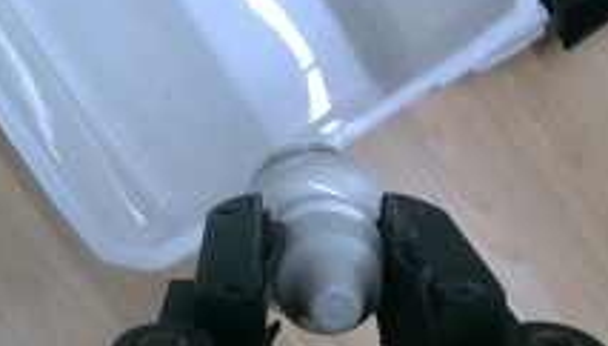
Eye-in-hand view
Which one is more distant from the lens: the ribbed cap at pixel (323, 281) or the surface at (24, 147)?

surface at (24, 147)

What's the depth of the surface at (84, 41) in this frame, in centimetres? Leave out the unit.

31.6

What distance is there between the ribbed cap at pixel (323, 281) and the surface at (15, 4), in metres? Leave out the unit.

0.285

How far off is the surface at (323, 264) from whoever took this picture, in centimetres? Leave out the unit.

9.3

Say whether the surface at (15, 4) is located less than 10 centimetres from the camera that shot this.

no

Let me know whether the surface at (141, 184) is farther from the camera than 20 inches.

no

